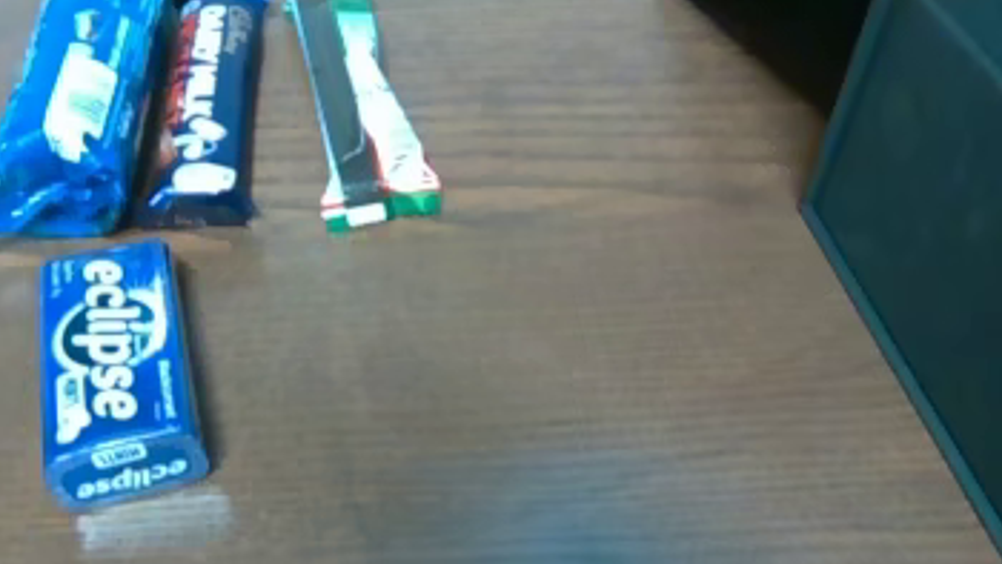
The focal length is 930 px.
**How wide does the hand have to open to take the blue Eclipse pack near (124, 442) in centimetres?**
3.7

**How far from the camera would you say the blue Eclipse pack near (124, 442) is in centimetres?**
23.4

